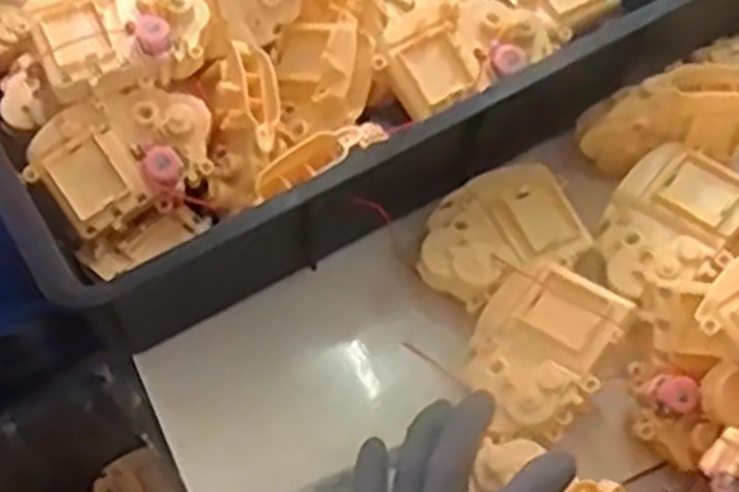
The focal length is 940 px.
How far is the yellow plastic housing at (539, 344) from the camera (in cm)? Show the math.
Edge pixels: (578, 272), (496, 438)
Actual size ≈ 10.1 cm
Size in pixels = sqrt((578 - 496)^2 + (438 - 272)^2) = 185 px
Depth = focal length * actual size / size in pixels = 940 * 10.1 / 185 = 51.3 cm
